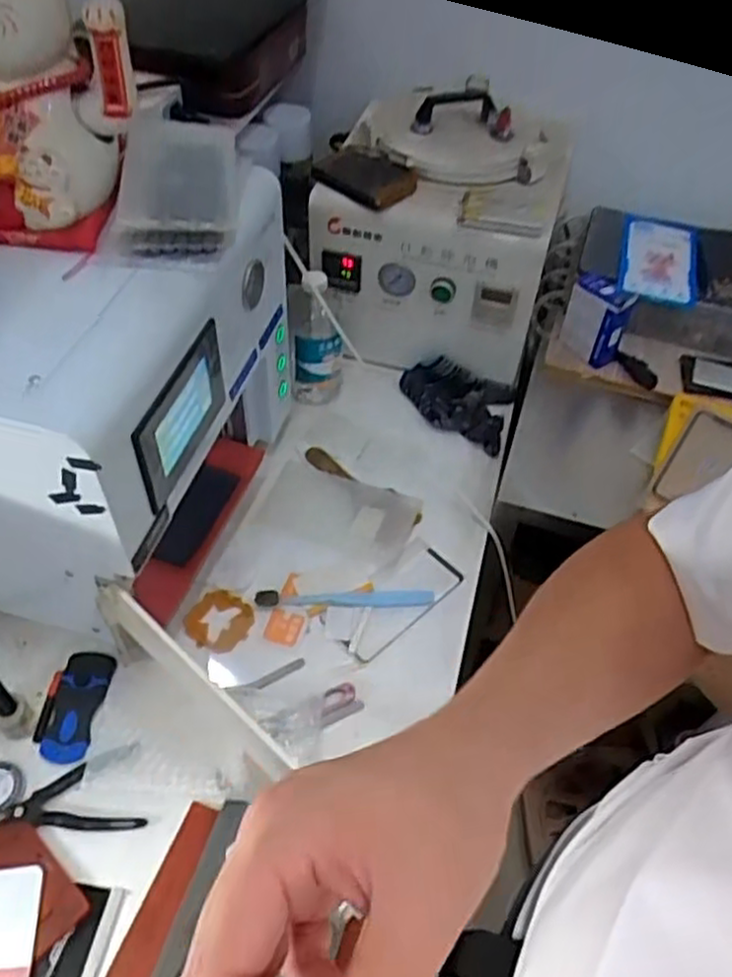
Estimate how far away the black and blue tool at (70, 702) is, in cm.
69.5
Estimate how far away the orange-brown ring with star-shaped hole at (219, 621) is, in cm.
76.4
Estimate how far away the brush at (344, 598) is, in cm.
77.4
